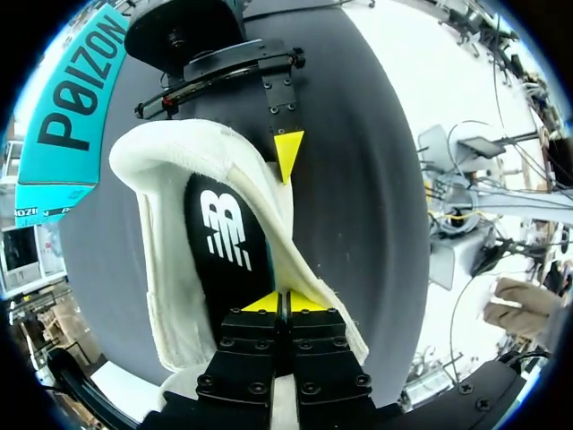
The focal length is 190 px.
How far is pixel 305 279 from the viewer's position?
99 millimetres

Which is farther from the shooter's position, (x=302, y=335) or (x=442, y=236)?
(x=442, y=236)

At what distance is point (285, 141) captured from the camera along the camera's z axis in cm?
11.8

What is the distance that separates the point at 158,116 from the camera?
0.12 meters

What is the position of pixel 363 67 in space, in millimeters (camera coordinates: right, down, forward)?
(85, -168, 145)

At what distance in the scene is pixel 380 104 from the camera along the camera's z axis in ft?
0.49

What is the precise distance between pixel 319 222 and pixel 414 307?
0.505ft

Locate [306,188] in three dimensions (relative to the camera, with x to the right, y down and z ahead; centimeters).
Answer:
(1.7, -2.6, 15.8)

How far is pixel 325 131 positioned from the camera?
0.504 ft

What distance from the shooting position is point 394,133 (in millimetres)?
151

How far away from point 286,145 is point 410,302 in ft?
0.66

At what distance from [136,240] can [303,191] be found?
0.20 meters

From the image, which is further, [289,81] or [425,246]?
[425,246]

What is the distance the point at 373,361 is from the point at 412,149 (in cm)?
25.1

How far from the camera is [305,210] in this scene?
0.522 feet

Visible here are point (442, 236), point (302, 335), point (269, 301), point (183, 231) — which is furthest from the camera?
point (442, 236)

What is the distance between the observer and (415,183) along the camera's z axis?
0.503 feet

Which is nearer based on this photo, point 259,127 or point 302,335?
point 302,335

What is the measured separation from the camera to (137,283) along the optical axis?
0.18m

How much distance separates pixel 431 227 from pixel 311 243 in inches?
36.97

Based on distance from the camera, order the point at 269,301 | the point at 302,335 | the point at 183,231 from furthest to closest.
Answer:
the point at 183,231 → the point at 269,301 → the point at 302,335

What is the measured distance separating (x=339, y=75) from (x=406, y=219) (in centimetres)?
16.1

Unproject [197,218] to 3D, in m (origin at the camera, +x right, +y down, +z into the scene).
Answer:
(-0.065, -0.001, 0.128)
